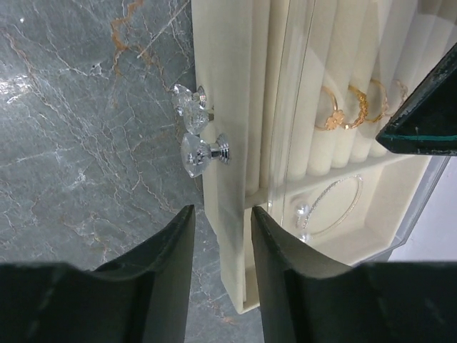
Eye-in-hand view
TCP to the crystal knob at (x=218, y=150) along tool axis	1 inch
